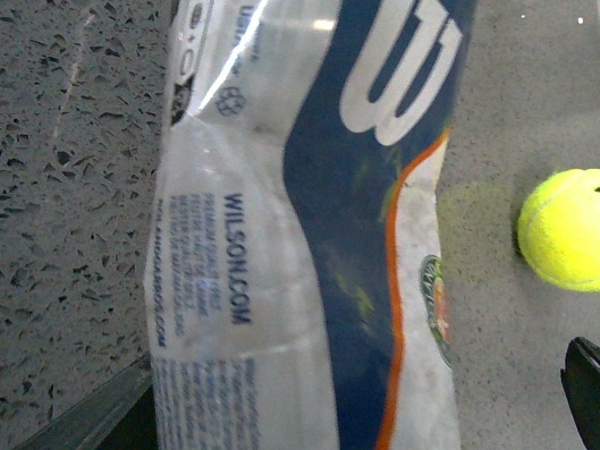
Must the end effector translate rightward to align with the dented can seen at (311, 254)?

nope

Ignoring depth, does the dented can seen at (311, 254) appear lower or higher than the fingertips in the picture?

higher

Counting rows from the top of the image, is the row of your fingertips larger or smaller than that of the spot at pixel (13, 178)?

larger

